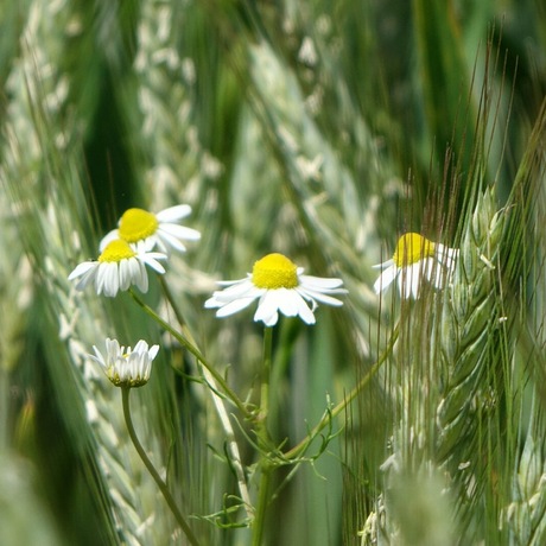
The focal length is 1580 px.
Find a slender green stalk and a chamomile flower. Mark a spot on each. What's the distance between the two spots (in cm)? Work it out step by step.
Slender green stalk: at (218, 411), depth ≈ 26.8 cm
Chamomile flower: at (275, 292), depth ≈ 26.9 cm
Gap across the image ≈ 2.2 cm
Depth gap = 26.9 − 26.8 = 0.1 cm
Straight-line distance = √(gap across the image² + depth gap²) = √(2.2² + 0.1²) = 2.2 cm
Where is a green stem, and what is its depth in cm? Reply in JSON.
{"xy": [343, 401], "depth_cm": 27.1}
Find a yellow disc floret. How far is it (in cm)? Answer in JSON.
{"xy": [274, 272], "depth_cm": 27.1}
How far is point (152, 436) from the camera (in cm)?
28.9
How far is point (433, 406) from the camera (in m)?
0.241
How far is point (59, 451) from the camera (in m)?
0.326
